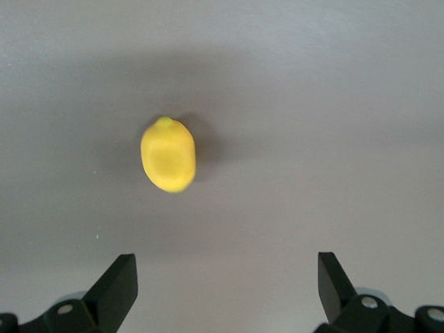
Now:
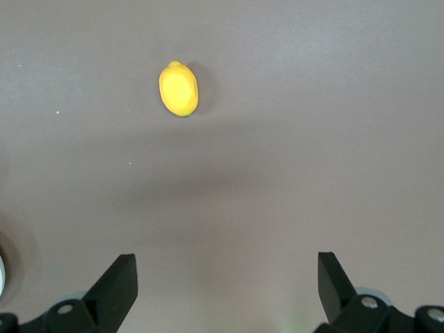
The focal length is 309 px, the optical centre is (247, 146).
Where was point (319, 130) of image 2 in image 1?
[348, 205]
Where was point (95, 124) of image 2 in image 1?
[48, 186]
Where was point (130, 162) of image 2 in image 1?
[98, 234]
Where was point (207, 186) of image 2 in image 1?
[200, 264]
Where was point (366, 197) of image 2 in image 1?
[393, 279]
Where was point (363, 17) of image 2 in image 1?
[425, 70]
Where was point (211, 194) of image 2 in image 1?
[205, 273]
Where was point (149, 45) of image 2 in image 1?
[125, 86]
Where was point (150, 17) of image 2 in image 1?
[128, 47]
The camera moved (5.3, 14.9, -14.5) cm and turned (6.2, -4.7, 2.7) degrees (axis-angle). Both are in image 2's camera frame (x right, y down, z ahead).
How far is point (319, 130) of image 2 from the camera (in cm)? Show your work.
In image 1: (348, 205)
Lens distortion: small
With the camera's turn undone = (348, 205) rotated by (-6.2, 4.7, -2.7) degrees = (384, 237)
Parallax in y = 237 − 130 = 107 px
Pixels from centre = 237 − 146 = 91 px
Depth = (focal length × move down − pixels from centre × move ahead) ÷ parallax = (309 × 14.9 − 91 × (-14.5)) ÷ 107 = (4604.1 − (-1319.5)) ÷ 107 = 5923.6 ÷ 107 = 55.4 cm
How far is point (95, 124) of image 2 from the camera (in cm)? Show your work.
In image 1: (48, 186)
Lens distortion: small
With the camera's turn undone = (48, 186) rotated by (-6.2, 4.7, -2.7) degrees = (81, 226)
Parallax in y = 226 − 124 = 102 px
Pixels from centre = 226 − 146 = 80 px
Depth = (focal length × move down − pixels from centre × move ahead) ÷ parallax = (309 × 14.9 − 80 × (-14.5)) ÷ 102 = (4604.1 − (-1160)) ÷ 102 = 5764.1 ÷ 102 = 56.5 cm
